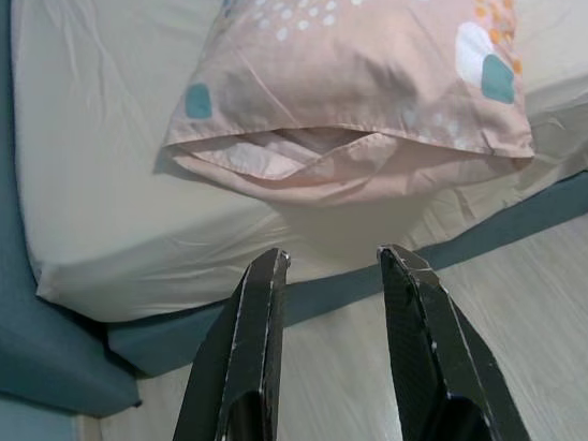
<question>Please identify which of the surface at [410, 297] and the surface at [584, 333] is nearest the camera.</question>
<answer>The surface at [410, 297].</answer>
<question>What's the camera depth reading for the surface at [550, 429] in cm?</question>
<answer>75.9 cm.</answer>
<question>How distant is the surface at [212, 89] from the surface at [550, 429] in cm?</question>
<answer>80.7 cm.</answer>
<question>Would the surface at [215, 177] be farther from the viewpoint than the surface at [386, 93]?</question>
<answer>Yes.</answer>
